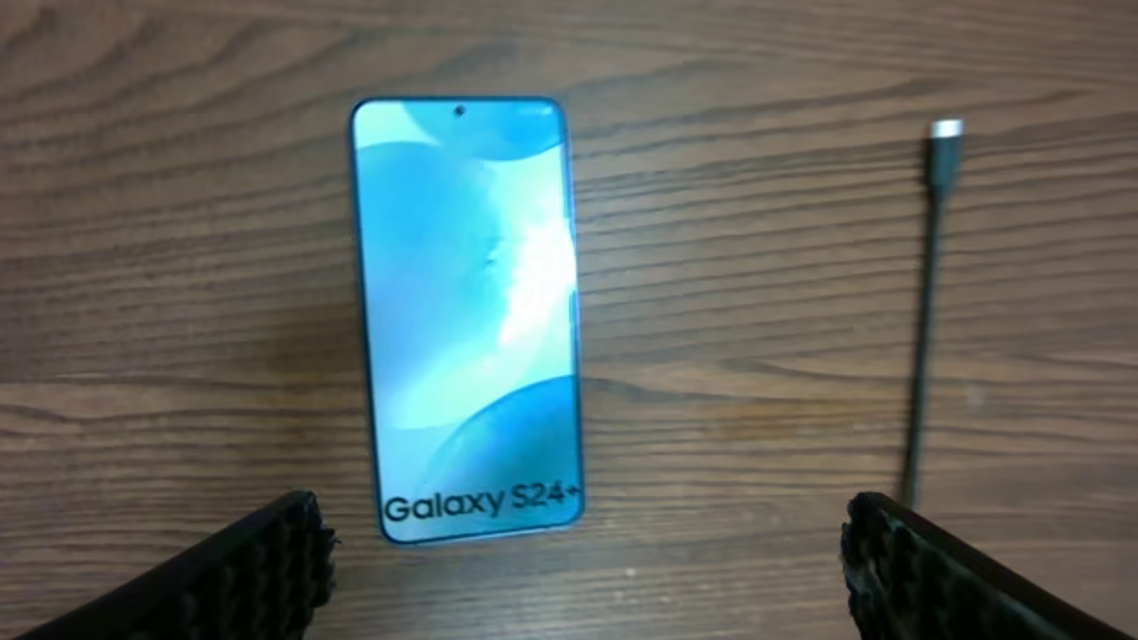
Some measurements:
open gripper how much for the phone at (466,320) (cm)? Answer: 7.5 cm
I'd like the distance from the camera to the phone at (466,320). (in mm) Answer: 206 mm
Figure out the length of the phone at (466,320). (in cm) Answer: 15.8 cm
